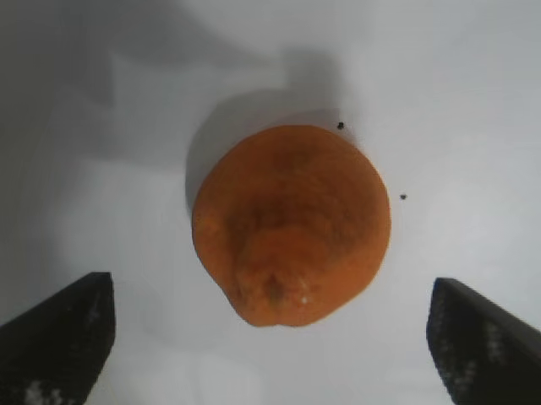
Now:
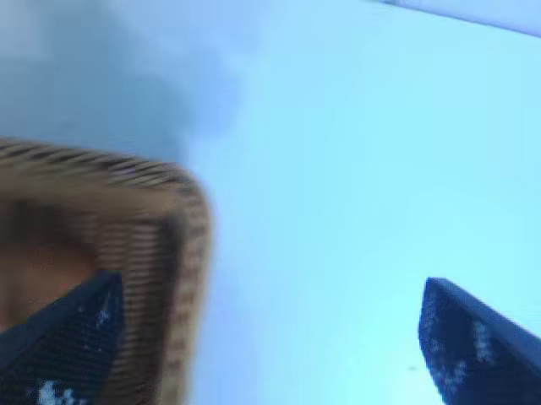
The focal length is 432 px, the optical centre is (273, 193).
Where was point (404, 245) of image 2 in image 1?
out of view
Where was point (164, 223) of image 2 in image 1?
out of view
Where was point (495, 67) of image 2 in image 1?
out of view
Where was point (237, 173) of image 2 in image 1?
out of view
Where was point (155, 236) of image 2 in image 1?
out of view
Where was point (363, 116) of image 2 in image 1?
out of view
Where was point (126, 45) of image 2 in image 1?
out of view
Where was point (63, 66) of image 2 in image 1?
out of view
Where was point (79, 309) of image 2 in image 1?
on the gripper
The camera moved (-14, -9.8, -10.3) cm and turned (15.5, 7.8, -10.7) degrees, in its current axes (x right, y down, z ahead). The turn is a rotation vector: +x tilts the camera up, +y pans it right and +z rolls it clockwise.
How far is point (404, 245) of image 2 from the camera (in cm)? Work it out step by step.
In image 1: out of view, so can't triangulate
Depth ~ 32.3 cm
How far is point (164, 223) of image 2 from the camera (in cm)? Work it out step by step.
In image 1: out of view, so can't triangulate
Depth ~ 29.3 cm
